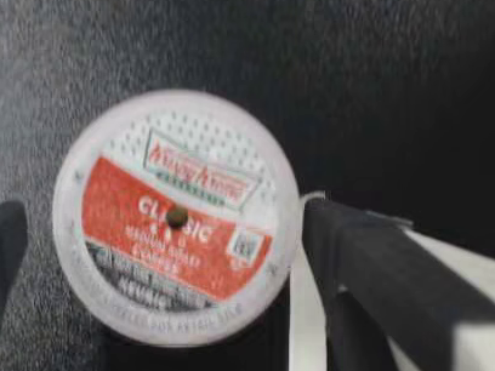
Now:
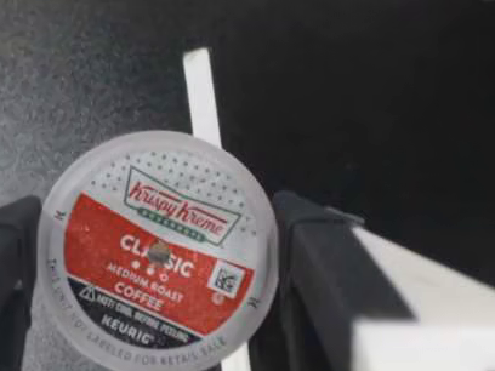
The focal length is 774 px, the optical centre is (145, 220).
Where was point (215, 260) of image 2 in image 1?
moved
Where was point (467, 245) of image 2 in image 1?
out of view
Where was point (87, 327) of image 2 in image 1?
moved
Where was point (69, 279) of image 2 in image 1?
moved
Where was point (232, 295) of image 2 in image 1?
moved
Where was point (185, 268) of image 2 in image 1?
moved
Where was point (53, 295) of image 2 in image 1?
moved
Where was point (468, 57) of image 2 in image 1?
out of view
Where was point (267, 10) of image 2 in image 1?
[421, 163]
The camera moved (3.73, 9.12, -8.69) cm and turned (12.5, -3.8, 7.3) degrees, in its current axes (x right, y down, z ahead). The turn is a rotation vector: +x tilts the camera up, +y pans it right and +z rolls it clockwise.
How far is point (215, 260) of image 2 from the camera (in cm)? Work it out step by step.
In image 1: it moved, so can't triangulate
Depth by eye ≈ 12.3 cm
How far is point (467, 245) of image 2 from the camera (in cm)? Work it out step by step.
In image 1: out of view, so can't triangulate
Depth by eye ≈ 24.3 cm
